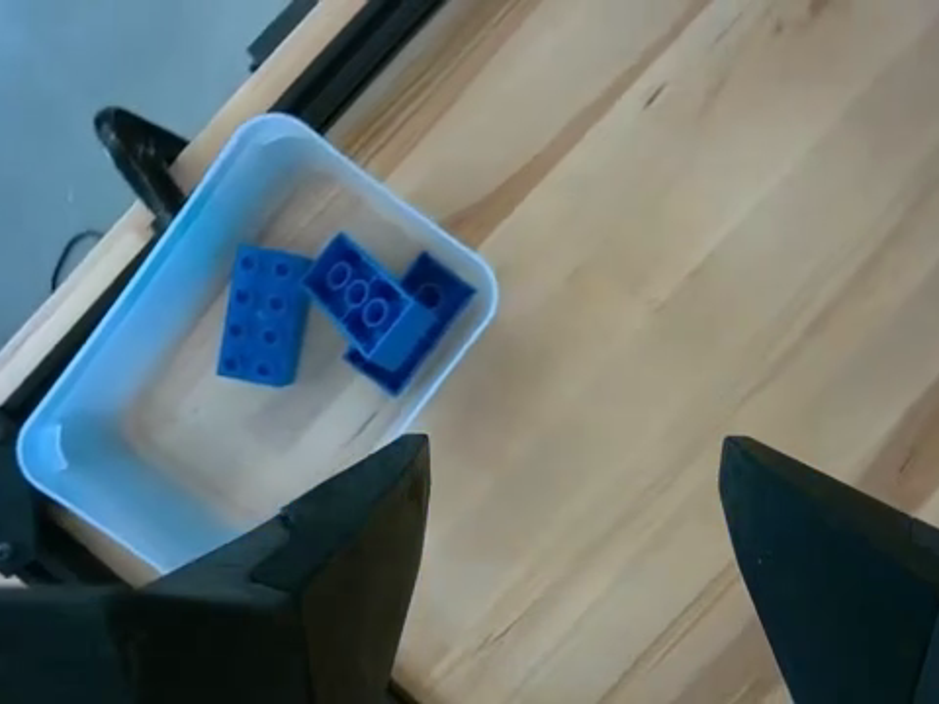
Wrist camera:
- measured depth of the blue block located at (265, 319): 30.3 cm
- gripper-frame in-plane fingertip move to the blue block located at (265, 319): Left 13.7 cm / down 3.1 cm
